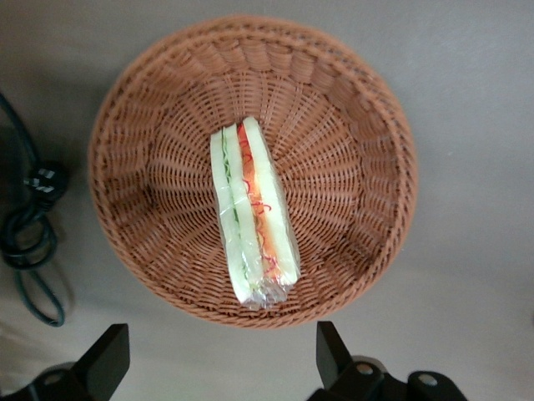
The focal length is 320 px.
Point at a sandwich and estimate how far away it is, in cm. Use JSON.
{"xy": [250, 216], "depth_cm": 25.2}
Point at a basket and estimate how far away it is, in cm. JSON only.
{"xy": [150, 126], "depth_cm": 30.8}
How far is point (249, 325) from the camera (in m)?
0.345
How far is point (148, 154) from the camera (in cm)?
32.4
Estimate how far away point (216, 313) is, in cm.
34.1
